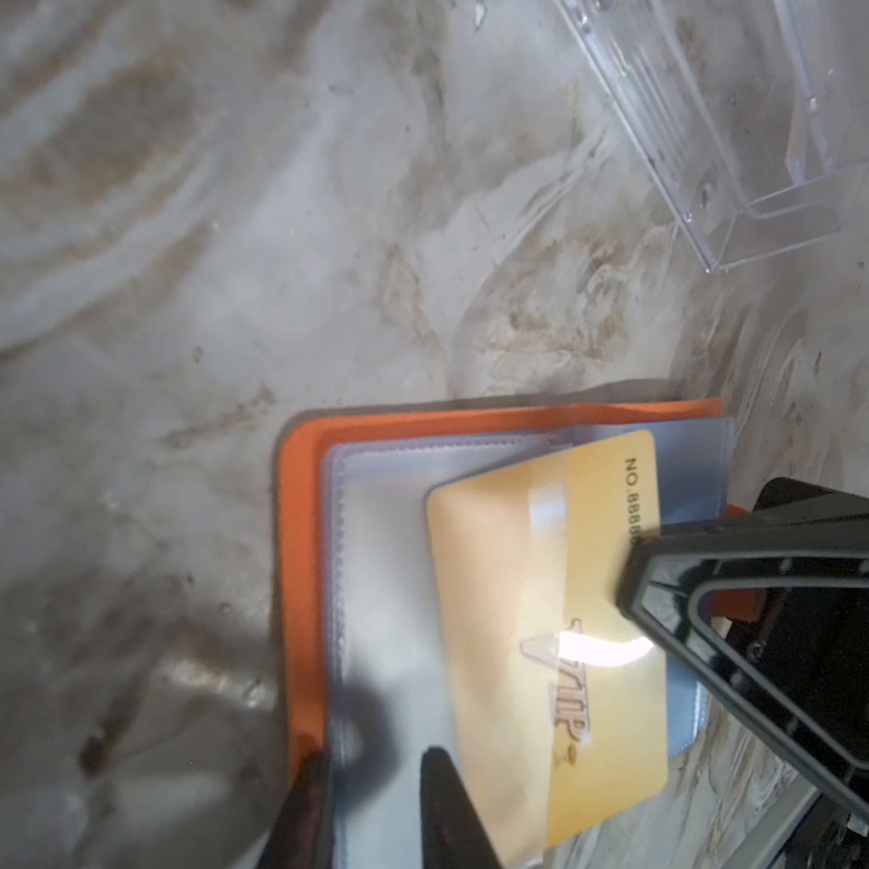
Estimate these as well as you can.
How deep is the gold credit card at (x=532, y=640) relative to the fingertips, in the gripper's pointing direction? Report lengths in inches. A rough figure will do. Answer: Approximately 1in
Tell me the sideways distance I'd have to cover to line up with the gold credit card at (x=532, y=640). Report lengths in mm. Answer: Right 34mm
